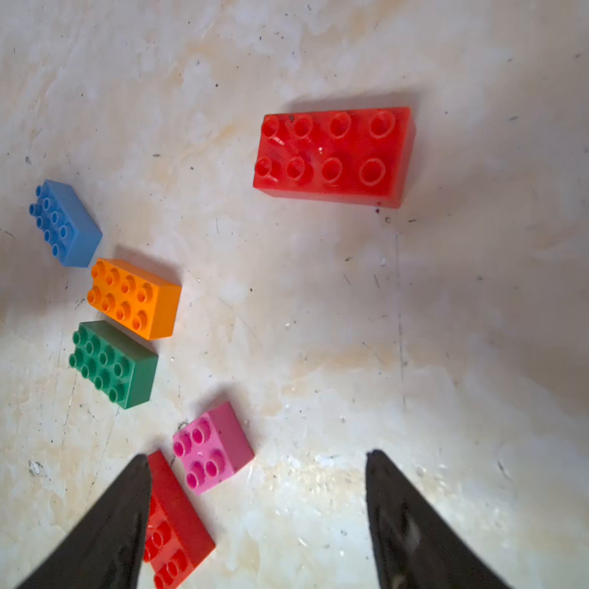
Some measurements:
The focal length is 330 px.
Would you say the orange brick at [131, 295] is wider than 0.96 in? Answer in JSON.
Answer:
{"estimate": true}
Give an estimate of the distance between the pink square at [213, 450] and the blue brick at [66, 224]. Use inches. Answer in JSON.
Answer:
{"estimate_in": 7.2}
How wide do my fingers need to spread to hold the pink square at [213, 450]? Use inches. Answer in JSON.
Answer:
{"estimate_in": 1.5}
